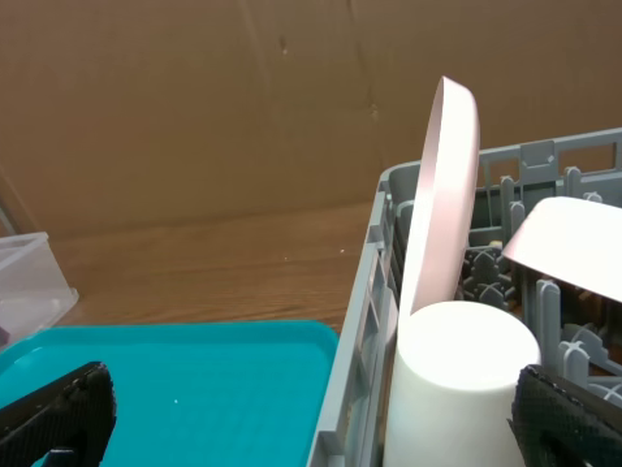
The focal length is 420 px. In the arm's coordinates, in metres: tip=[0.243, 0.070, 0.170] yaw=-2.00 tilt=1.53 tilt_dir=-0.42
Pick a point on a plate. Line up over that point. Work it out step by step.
Plate: at (440, 195)
Spot straight below the gripper: below the image
Offset right in the image ≈ 0.060 m
Offset up in the image ≈ 0.128 m
Image right, in the arm's axes = (cos(yaw), sin(yaw)) = (cos(-2.00), sin(-2.00)) = (-0.416, -0.909)
Image up, in the arm's axes = (-sin(yaw), cos(yaw)) = (0.909, -0.416)
Move = offset right × image right + offset up × image up = 0.060 × (-0.416, -0.909) + 0.128 × (0.909, -0.416) = (0.091, -0.108) m
Goal = tip + move = (0.243, 0.070) + (0.091, -0.108) = (0.334, -0.038) m
Length of the move = √(0.091² + (-0.108)²) = 0.141 m
Lined up already (within 0.02 m)? 0.141 ≥ 0.02, so no
